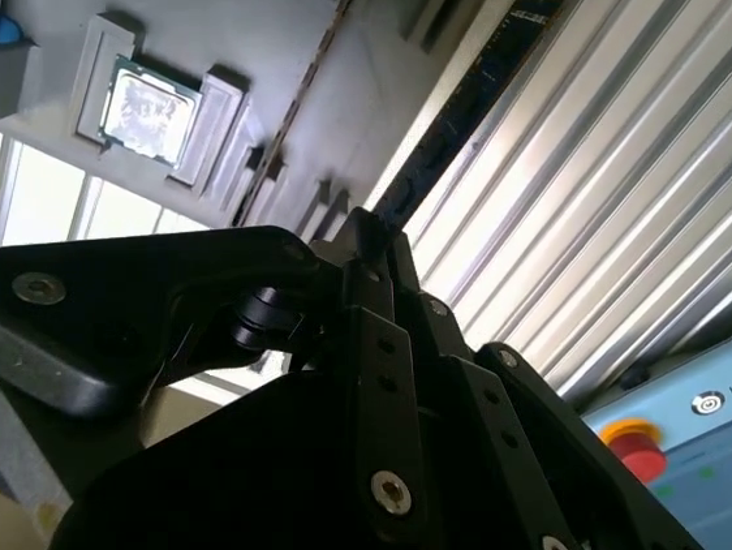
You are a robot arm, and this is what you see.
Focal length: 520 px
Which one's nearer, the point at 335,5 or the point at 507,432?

the point at 507,432

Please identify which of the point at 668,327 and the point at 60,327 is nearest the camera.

the point at 60,327

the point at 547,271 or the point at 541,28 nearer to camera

the point at 541,28

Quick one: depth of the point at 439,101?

about 23.2 cm

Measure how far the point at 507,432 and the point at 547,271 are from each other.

about 21.6 cm

